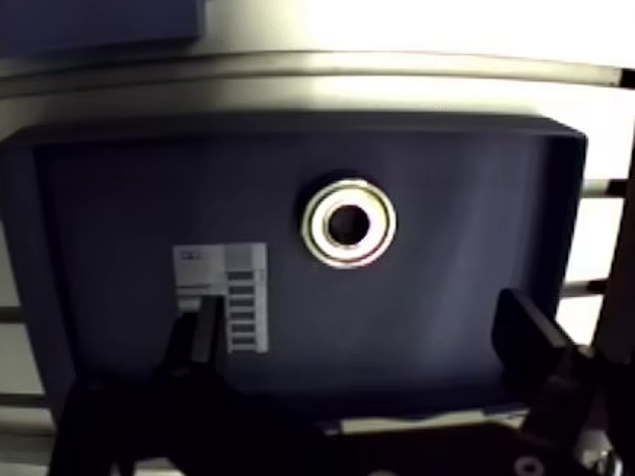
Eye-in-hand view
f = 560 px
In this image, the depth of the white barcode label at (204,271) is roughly 21.5 cm.
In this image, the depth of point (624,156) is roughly 22.2 cm.
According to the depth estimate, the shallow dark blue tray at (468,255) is 22.6 cm from the camera.
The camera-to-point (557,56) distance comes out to 20.2 cm.
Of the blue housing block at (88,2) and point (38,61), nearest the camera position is the blue housing block at (88,2).
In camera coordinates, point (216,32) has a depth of 18.6 cm.
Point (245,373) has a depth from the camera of 23.5 cm.
